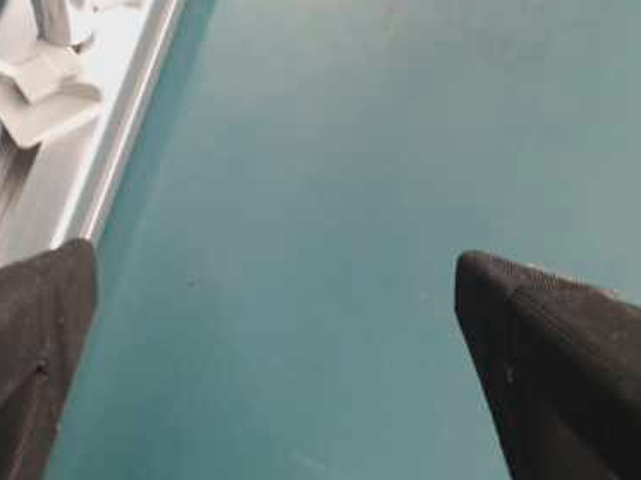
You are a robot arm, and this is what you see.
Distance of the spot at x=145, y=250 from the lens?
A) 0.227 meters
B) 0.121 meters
A
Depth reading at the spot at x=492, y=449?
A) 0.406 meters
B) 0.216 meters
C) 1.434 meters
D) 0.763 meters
B
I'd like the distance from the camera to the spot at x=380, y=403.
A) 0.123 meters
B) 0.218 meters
B
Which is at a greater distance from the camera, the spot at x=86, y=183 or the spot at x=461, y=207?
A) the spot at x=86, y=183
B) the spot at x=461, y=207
B
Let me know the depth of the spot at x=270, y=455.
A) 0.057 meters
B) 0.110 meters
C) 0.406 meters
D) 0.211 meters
D
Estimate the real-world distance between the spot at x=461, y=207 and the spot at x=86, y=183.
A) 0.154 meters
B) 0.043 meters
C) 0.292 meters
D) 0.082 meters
D
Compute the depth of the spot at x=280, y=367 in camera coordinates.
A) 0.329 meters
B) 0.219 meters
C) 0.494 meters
B
